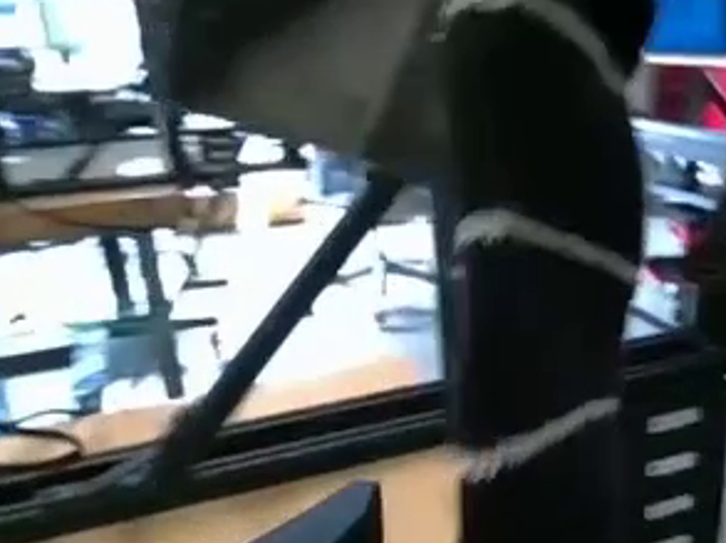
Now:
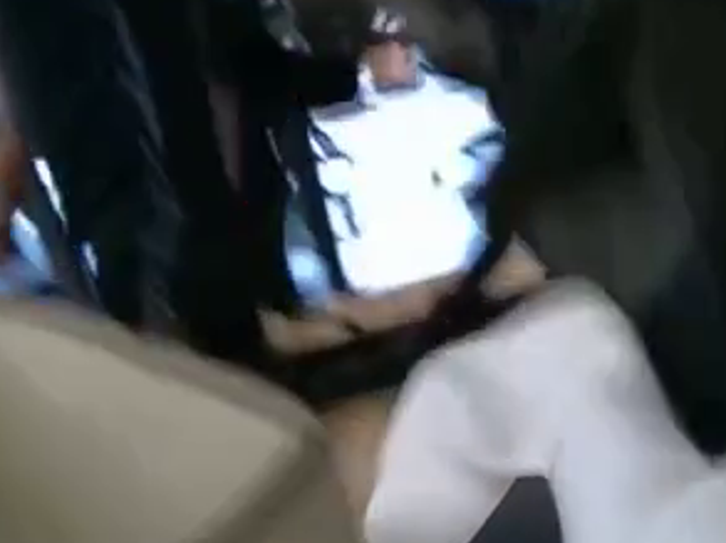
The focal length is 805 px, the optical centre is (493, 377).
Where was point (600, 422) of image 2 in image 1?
moved
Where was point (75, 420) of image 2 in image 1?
out of view
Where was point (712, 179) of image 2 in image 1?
moved
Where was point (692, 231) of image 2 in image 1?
moved
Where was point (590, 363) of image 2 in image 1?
moved
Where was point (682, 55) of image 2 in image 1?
moved
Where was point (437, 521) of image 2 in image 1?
moved
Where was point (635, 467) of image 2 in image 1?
moved
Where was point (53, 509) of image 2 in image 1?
out of view
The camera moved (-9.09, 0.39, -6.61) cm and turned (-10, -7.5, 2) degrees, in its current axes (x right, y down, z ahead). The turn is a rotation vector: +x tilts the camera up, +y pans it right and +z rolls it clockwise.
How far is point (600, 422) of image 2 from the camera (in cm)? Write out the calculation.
Same point in image 1: it moved, so can't triangulate
Depth: about 10.3 cm
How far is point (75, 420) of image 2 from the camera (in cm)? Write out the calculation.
Same point in image 1: out of view, so can't triangulate
Depth: about 35.8 cm
